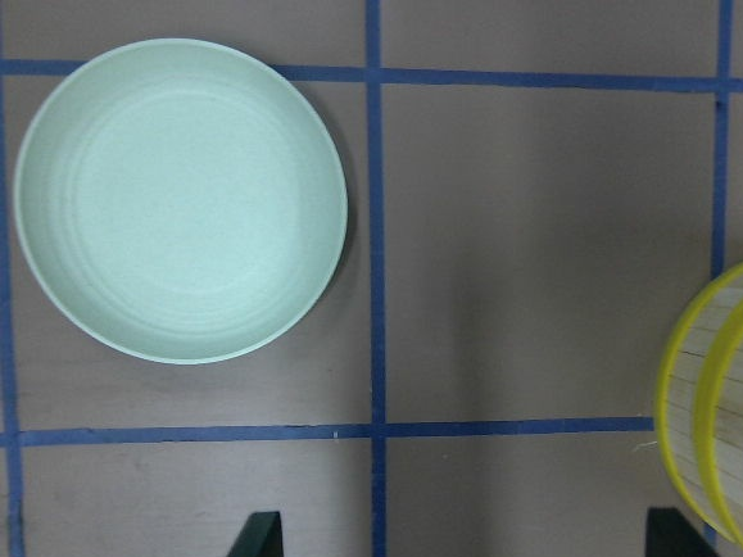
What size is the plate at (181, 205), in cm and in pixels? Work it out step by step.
True size ≈ 20.0 cm
Edges: (16, 200), (345, 200)
Apparent size = 345 - 16 = 329 px
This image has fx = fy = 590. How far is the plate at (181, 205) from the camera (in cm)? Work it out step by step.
Distance = focal length · true size / apparent size = 590 · 20.0 / 329 = 35.9 cm
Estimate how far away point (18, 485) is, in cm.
39.5
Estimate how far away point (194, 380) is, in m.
0.400
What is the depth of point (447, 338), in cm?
41.2
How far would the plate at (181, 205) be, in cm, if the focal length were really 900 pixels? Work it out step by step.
Distance = focal length · true size / apparent size = 900 · 20.0 / 329 = 54.7 cm
